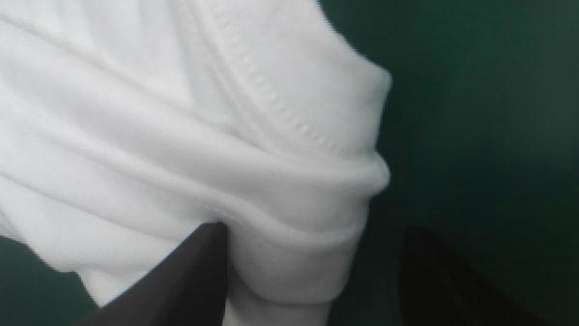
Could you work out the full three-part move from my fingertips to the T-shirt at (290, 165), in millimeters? 5 mm to the left; 28 mm up; 4 mm back
